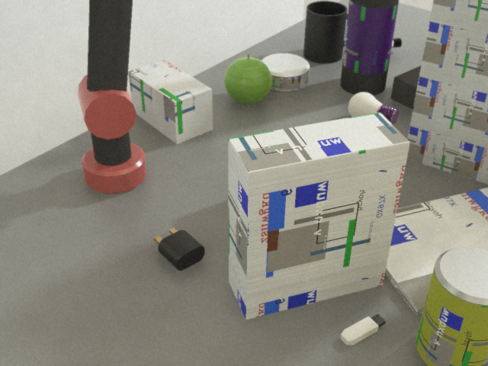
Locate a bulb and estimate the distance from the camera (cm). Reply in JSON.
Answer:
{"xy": [370, 106], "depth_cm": 97.4}

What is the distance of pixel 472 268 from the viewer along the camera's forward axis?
584 millimetres

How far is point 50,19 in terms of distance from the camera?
3.379 ft

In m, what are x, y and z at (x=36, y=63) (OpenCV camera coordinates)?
(-0.333, -0.192, 1.042)

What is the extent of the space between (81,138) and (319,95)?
0.389 meters

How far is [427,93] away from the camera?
2.796ft

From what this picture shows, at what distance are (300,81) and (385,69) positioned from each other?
0.454 feet

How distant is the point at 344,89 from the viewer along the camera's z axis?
1.087 m

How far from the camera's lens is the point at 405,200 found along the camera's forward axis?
0.845 meters

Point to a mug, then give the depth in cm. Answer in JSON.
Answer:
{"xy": [325, 31], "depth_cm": 113.1}

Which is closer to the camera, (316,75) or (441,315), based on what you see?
(441,315)

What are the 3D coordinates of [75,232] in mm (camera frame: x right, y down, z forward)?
(-204, 60, 787)

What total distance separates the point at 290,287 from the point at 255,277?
4.6cm

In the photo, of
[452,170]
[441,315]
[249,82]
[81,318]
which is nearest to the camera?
[441,315]

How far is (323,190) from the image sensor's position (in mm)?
606

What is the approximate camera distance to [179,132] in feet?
3.077

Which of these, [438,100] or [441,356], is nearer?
[441,356]

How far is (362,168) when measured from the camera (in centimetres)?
60.6

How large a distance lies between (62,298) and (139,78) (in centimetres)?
38.8
